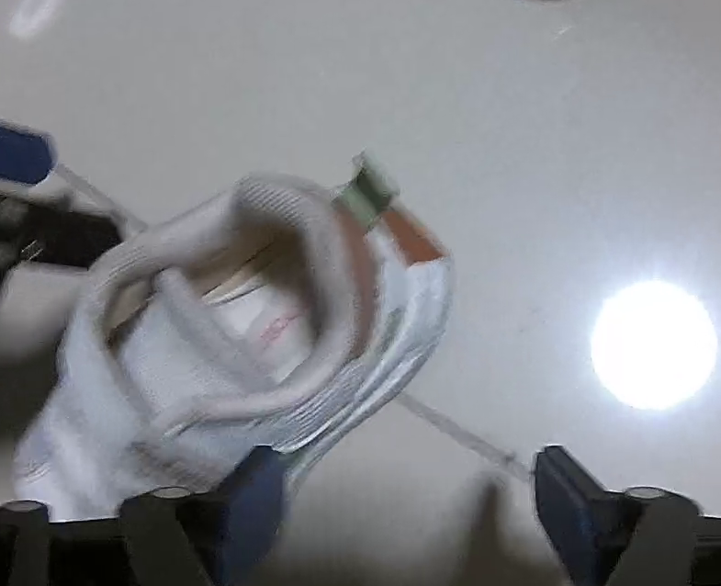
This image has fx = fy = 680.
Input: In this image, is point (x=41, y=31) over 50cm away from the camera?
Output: no
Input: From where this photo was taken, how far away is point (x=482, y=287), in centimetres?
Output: Point (x=482, y=287) sits about 21.6cm away.
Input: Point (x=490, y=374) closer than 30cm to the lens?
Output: yes
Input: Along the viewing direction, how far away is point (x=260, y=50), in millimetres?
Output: It's roughly 251mm from the lens.
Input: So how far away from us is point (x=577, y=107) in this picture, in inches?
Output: Looks like 8.8in.
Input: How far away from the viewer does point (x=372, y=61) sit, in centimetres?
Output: 24.1cm, roughly.
